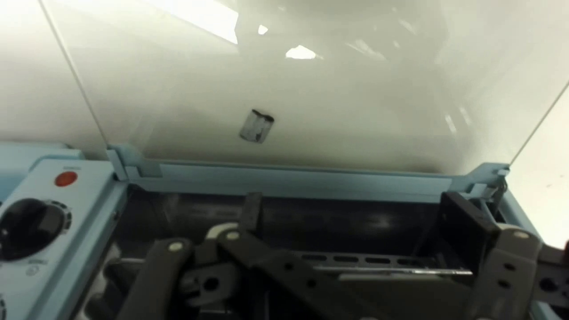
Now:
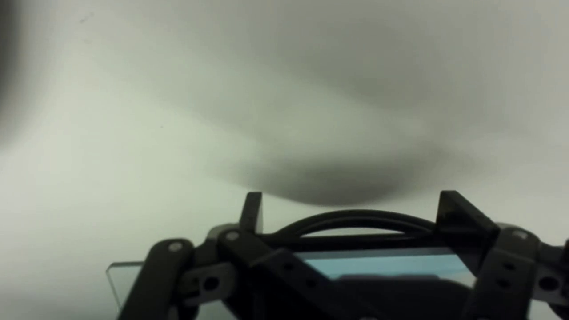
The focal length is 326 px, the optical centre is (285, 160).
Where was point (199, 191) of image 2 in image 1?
out of view
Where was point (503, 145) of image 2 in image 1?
out of view
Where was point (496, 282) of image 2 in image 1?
on the gripper
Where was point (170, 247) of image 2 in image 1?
on the gripper
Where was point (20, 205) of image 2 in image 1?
out of view
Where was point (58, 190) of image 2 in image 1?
out of view
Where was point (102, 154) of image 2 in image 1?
out of view
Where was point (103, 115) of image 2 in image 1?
out of view
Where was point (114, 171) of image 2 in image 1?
out of view
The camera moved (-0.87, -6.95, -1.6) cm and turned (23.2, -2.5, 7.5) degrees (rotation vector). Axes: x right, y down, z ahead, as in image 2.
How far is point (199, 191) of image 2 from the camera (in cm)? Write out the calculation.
Match in image 1: out of view, so can't triangulate
Depth ≈ 20.7 cm
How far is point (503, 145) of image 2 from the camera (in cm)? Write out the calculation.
Match in image 1: out of view, so can't triangulate
Depth ≈ 19.6 cm
